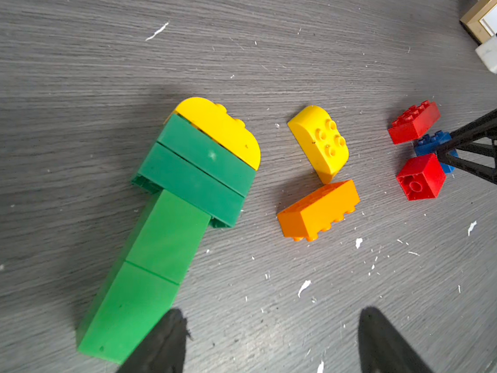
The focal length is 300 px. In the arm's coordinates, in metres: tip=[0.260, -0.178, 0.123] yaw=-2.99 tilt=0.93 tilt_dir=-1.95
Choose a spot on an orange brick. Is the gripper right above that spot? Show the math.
Orange brick: pixel (307, 218)
Going straight down, the gripper lands at: (170, 293)
Gap right in the picture ≈ 0.085 m
Gap up in the picture ≈ 0.044 m
Picture right, in the arm's axes = (cos(yaw), sin(yaw)) = (cos(-2.99), sin(-2.99)) = (-0.989, -0.151)
Picture up, in the arm's axes = (-sin(yaw), cos(yaw)) = (0.151, -0.989)
Move = gap right × picture right + gap up × picture up = 0.085 × (-0.989, -0.151) + 0.044 × (0.151, -0.989) = (-0.077, -0.056) m
Goal = tip + move = (0.260, -0.178) + (-0.077, -0.056) = (0.183, -0.234) m
Length of the move = √((-0.077)² + (-0.056)²) = 0.095 m
Lined up (within 0.02 m)? 0.095 ≥ 0.02, so no
